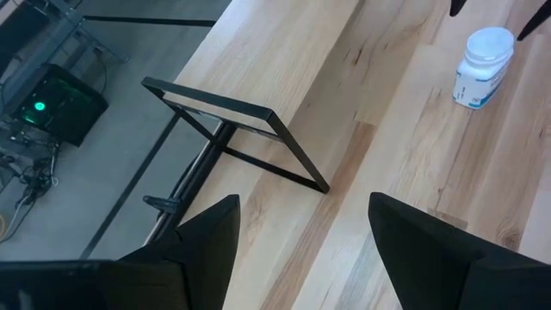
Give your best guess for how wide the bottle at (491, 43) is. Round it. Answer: 4 cm.
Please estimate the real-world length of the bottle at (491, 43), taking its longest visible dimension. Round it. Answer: 9 cm.
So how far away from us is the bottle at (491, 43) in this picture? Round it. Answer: 28 cm.
